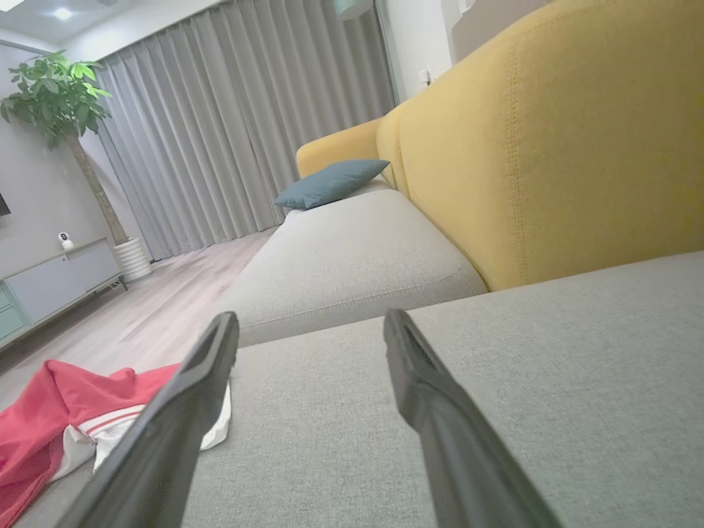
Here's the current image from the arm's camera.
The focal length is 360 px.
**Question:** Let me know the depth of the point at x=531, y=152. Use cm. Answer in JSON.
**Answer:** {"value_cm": 50.9}

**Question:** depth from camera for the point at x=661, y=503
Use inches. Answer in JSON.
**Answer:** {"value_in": 7.1}

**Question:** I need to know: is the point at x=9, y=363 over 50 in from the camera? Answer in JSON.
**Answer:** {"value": true}

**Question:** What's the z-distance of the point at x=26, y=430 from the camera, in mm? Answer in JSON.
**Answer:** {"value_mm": 310}

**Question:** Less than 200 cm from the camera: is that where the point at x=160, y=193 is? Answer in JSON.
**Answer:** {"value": false}

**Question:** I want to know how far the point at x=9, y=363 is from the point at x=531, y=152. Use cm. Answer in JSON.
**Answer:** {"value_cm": 277.2}

